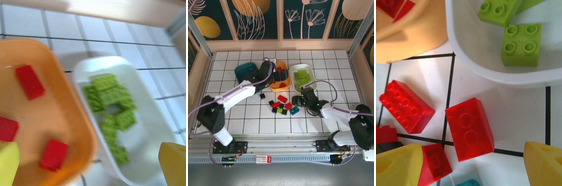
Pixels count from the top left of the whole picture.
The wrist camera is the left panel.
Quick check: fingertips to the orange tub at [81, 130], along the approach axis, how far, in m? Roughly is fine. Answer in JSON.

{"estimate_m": 0.14}

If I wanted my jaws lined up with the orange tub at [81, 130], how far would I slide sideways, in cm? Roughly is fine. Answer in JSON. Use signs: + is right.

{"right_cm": -1}

